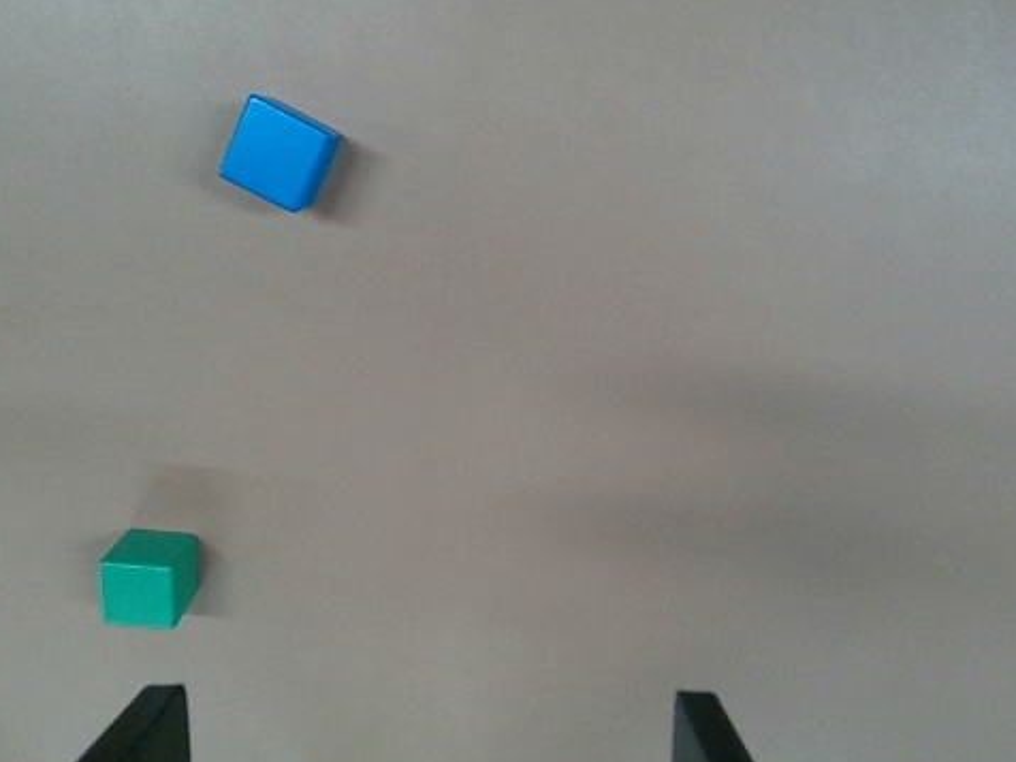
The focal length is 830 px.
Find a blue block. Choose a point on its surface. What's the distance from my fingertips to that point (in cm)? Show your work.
Where the fingertips would meet: pixel (439, 711), depth ≈ 16.4 cm
Blue block: pixel (278, 156), depth ≈ 46.7 cm
Ahead = object depth - fingertip depth = 46.7 - 16.4 = 30.3 cm
Right of the fingertips ≈ -11.1 cm
Down from the fingertips ≈ -20.4 cm
Straight-line distance = sqrt(ahead^2 + right^2 + down^2) = sqrt(30.3^2 + (-11.1)^2 + (-20.4)^2) = 38.2 cm
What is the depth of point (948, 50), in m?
0.507
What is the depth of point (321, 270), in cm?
54.0
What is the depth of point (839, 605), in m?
0.627
